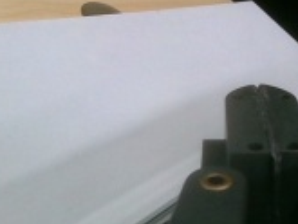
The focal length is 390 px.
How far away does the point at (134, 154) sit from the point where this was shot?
10.7 inches.
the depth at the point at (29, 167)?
9.3 inches.
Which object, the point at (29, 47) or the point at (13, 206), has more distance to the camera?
The point at (29, 47).
